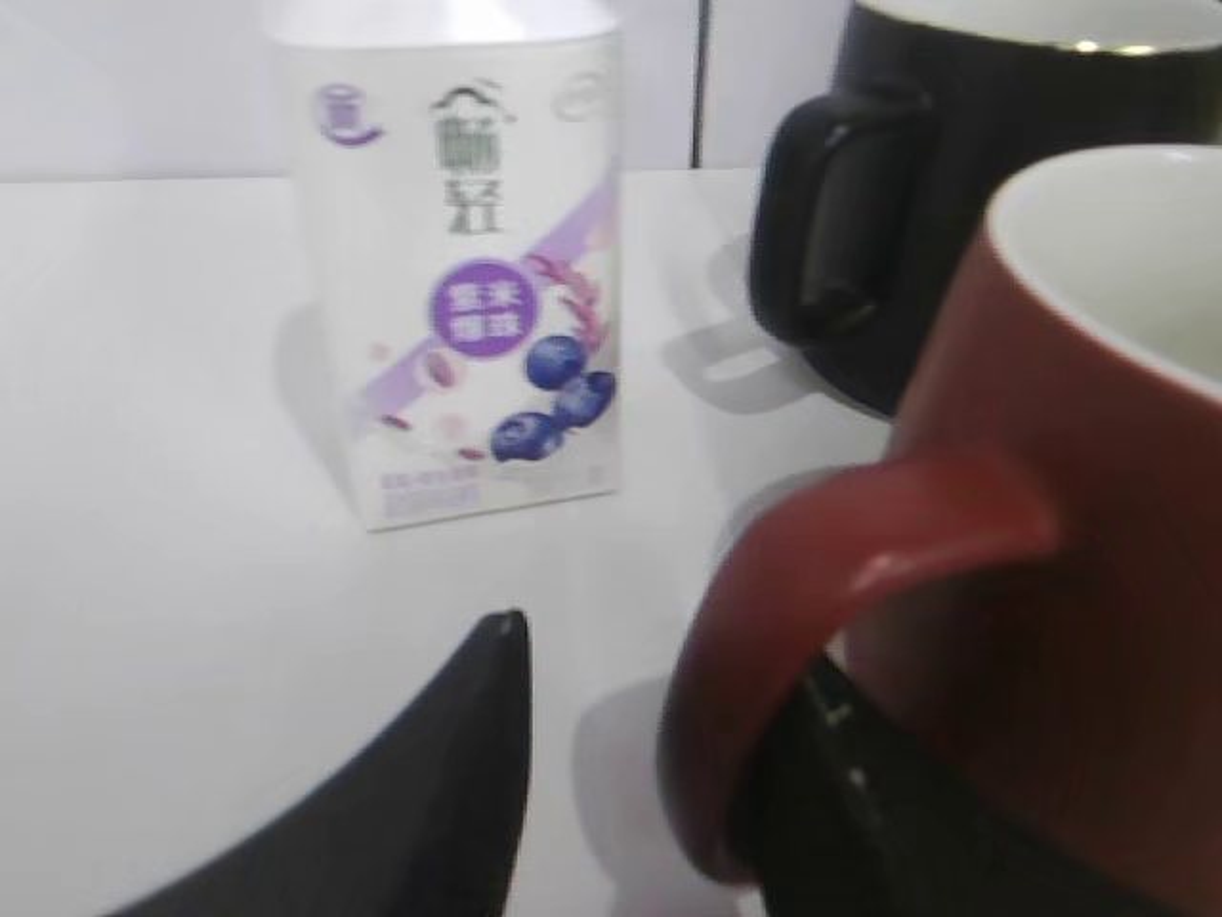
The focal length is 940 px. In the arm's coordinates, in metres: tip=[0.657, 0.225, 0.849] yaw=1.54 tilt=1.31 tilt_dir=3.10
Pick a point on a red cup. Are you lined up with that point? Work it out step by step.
Red cup: pixel (1089, 495)
Going straight down, the gripper lands at: (621, 825)
Offset right in the image ≈ 0.044 m
Offset up in the image ≈ -0.002 m
Image right, in the arm's axes = (cos(yaw), sin(yaw)) = (cos(1.54), sin(1.54)) = (0.031, 1.000)
Image up, in the arm's axes = (-sin(yaw), cos(yaw)) = (-1.000, 0.031)
Move = offset right * image right + offset up * image up = 0.044 * (0.031, 1.000) + (-0.002) * (-1.000, 0.031) = (0.003, 0.044) m
New position = tip + move = (0.657, 0.225) + (0.003, 0.044) = (0.660, 0.269) m
Length of the move = sqrt(0.003^2 + 0.044^2) = 0.044 m
Lined up (within 0.02 m)? 0.044 >= 0.02, so no
